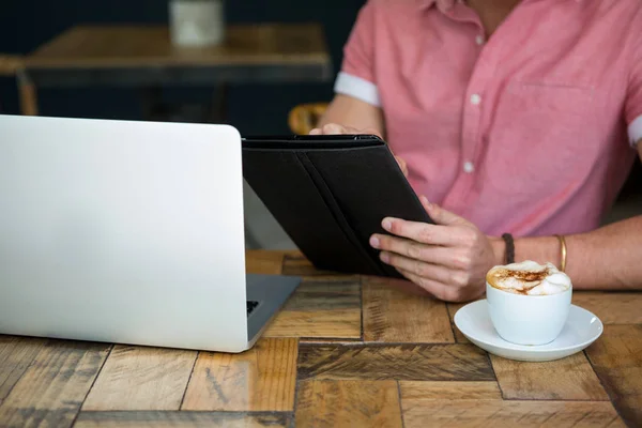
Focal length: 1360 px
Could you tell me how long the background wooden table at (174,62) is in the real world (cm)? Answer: about 69 centimeters
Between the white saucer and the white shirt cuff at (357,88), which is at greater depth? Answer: the white shirt cuff
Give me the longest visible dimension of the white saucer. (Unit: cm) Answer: about 15 centimeters
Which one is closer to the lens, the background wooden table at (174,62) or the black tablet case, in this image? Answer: the black tablet case
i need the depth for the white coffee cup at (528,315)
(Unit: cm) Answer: about 141 centimeters
